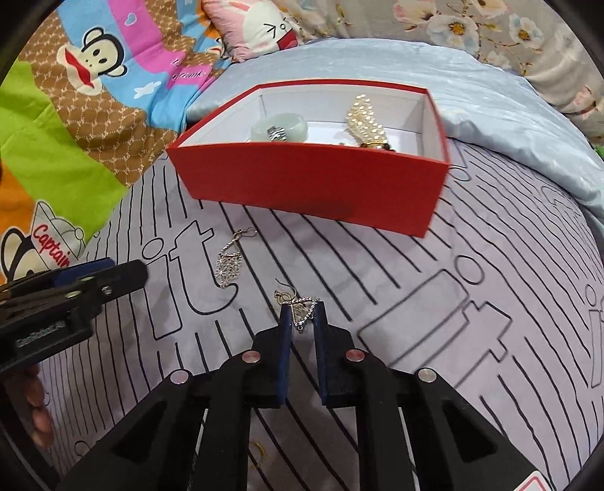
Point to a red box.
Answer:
[310, 181]

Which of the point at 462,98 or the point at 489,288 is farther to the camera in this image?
the point at 462,98

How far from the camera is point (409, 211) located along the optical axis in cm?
14.2

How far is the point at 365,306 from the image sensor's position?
136mm

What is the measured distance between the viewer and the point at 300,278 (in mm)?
154

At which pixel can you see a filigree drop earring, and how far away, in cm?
[228,270], 16.6 cm

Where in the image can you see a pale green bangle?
(279, 127)

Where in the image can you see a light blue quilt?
(510, 113)

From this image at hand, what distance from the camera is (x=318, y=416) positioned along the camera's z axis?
0.344ft

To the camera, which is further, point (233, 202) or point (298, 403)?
point (233, 202)

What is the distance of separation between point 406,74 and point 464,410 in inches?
19.93

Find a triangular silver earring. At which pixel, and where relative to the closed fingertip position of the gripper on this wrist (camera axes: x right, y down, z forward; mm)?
[302, 308], offset (-2, -3, 12)

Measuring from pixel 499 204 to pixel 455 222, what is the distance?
0.069m

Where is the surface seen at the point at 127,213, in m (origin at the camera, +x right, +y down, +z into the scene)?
(-0.224, -0.052, 0.232)

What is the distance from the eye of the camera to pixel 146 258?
18.5 cm

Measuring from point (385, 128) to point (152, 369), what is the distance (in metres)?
0.345

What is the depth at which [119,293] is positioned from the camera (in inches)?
4.19

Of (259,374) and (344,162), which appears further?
(344,162)

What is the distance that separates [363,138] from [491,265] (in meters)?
0.175

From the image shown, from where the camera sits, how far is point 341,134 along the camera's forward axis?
0.257m

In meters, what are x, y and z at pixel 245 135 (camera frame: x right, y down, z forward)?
(-0.076, -0.158, 0.277)

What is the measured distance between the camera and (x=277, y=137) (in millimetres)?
229
